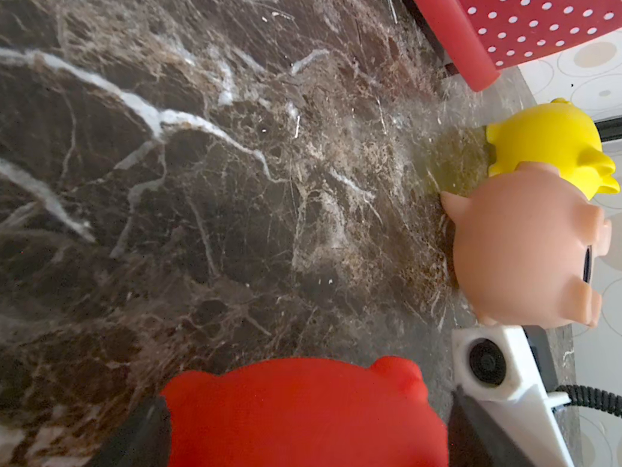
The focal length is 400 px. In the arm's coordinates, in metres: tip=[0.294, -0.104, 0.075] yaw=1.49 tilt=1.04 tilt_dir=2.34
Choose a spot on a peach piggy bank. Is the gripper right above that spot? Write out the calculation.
Peach piggy bank: pixel (533, 234)
Where the gripper would land: (222, 397)
Gap right in the picture ≈ 0.232 m
Gap up in the picture ≈ 0.064 m
Picture right, in the arm's axes = (cos(yaw), sin(yaw)) = (cos(1.49), sin(1.49)) = (0.081, 0.997)
Picture up, in the arm's axes = (-sin(yaw), cos(yaw)) = (-0.997, 0.081)
Move = gap right × picture right + gap up × picture up = 0.232 × (0.081, 0.997) + 0.064 × (-0.997, 0.081) = (-0.045, 0.236) m
New position = tip + move = (0.294, -0.104) + (-0.045, 0.236) = (0.249, 0.132) m
Length of the move = √((-0.045)² + 0.236²) = 0.240 m
Lined up (within 0.02 m)? 0.240 ≥ 0.02, so no
